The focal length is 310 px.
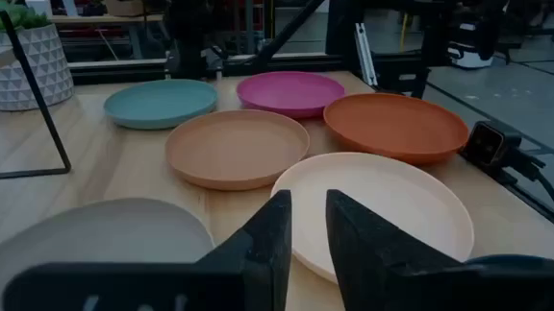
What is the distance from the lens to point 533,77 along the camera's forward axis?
11.819 ft

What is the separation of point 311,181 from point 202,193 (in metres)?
0.12

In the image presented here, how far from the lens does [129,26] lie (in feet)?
8.41

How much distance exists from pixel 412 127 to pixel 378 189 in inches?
7.14

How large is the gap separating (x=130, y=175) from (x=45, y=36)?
1.127 feet

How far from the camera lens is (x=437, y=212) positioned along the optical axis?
1.025 feet

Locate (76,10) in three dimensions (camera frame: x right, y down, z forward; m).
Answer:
(-1.670, -1.215, 2.603)

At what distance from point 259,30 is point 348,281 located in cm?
397.2

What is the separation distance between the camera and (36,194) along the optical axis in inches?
13.61

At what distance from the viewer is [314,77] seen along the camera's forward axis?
0.64 m

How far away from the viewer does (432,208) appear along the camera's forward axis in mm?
317

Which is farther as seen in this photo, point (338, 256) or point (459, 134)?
point (459, 134)

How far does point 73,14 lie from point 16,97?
103.74 inches

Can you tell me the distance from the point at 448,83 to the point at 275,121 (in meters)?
3.60

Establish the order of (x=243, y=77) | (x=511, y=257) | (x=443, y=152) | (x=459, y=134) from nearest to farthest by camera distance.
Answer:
(x=511, y=257), (x=443, y=152), (x=459, y=134), (x=243, y=77)

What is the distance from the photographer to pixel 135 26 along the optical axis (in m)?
2.62

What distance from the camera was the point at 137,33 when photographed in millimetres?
2740

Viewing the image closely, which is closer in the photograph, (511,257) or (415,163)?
(511,257)

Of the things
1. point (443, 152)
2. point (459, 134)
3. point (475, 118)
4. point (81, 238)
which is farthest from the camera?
point (475, 118)

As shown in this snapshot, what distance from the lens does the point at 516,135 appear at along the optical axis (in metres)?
0.35

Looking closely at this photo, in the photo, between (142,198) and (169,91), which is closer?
(142,198)

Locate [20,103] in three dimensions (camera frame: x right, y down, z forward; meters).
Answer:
(-0.432, -0.089, 0.531)

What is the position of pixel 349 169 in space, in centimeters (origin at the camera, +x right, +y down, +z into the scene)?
(8.8, 1.7, 37.6)
